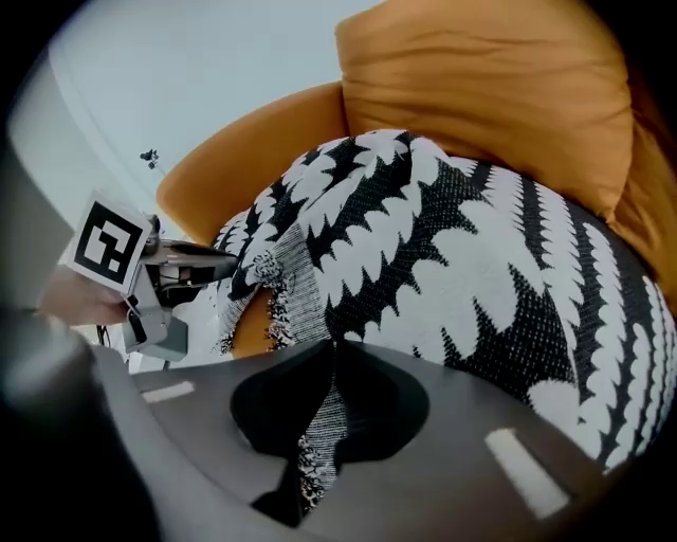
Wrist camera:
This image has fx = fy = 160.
The surface at (234, 199) and the surface at (209, 242) are 10.7 centimeters apart.
Between the surface at (214, 184) and the surface at (209, 242), the nearer to the camera turns out to be the surface at (214, 184).
Comparing how far the surface at (239, 179) and the surface at (467, 162) are from the camera, the nearer is the surface at (467, 162).
The distance of the surface at (231, 145) from the surface at (467, 162) is about 40.6 centimeters.
The estimated depth of the surface at (234, 199) from the camera is 27.8 centimeters.
The vector from the surface at (214, 184) to the surface at (239, 179) has a length of 5.1 centimeters.
The distance from the camera to the surface at (231, 145) comes out to 22.5 centimeters.
